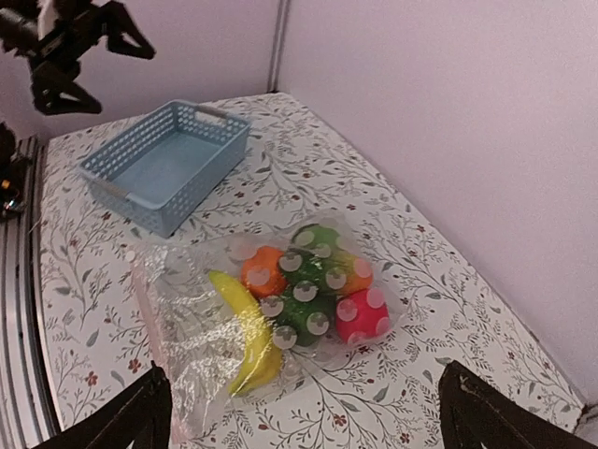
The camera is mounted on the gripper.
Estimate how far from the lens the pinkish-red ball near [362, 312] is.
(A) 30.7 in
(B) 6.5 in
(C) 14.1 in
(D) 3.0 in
(C)
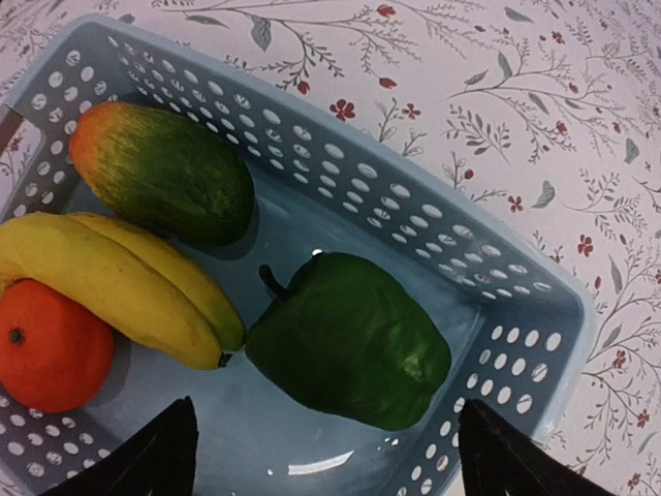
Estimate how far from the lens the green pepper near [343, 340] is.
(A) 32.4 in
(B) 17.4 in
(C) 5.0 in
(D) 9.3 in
(C)
